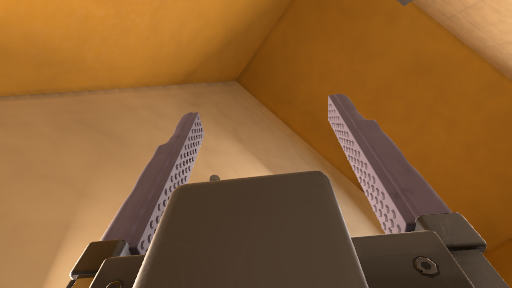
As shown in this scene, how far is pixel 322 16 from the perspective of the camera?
14.130 ft

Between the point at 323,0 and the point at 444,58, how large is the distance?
2.044m

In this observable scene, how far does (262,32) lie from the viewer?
14.353 ft

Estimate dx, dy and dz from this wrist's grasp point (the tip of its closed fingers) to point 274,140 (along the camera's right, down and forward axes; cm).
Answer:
(27.4, -3.5, 379.6)

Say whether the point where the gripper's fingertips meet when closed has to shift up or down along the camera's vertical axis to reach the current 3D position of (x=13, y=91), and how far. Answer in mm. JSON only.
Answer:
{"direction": "up", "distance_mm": 312}

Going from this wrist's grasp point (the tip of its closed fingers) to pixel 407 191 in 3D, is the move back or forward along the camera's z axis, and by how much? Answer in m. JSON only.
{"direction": "back", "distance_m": 0.084}

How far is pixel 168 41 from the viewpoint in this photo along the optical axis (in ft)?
8.340

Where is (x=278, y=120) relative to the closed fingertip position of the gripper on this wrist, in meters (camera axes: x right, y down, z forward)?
(0.411, -0.417, 4.691)

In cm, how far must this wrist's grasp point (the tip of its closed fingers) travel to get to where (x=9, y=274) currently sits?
141.8

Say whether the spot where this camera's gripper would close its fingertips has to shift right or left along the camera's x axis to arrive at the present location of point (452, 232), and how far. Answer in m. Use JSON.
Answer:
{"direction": "right", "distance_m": 0.046}

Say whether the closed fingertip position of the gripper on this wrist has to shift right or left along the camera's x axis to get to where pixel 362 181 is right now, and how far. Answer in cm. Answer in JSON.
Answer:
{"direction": "right", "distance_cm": 3.9}

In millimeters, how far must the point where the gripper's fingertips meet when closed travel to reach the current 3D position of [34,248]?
1467

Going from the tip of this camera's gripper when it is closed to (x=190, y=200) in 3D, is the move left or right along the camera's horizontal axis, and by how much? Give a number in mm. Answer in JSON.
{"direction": "left", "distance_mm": 17}

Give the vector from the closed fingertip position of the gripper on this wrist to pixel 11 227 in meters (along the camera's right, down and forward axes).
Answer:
(-1.082, 0.386, 0.990)

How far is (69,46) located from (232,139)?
1782 mm

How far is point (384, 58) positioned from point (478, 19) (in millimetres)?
1281

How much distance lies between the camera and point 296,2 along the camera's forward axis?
4.376 m

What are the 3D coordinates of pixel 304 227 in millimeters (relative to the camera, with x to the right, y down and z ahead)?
(7, 12, 39)

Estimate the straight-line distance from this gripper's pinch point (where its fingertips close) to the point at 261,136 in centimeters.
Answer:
359.3

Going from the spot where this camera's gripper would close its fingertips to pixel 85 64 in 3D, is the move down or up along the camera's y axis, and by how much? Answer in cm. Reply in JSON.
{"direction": "up", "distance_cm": 57.2}
